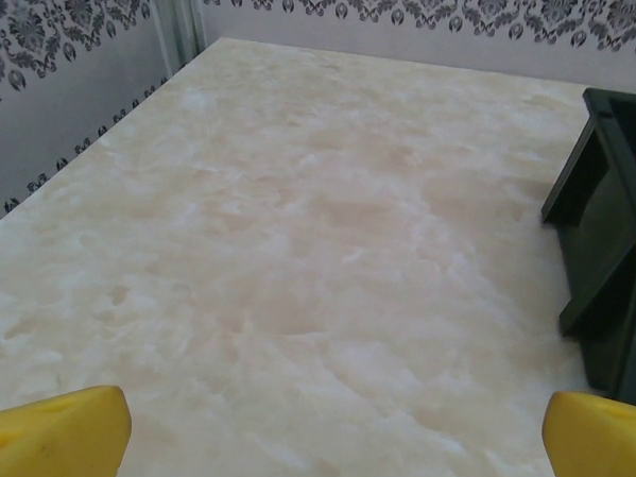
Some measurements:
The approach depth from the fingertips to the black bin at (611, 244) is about 11 centimeters.
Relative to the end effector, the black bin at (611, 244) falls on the right.
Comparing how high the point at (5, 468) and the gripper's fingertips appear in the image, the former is lower.
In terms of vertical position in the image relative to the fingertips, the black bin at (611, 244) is further up.
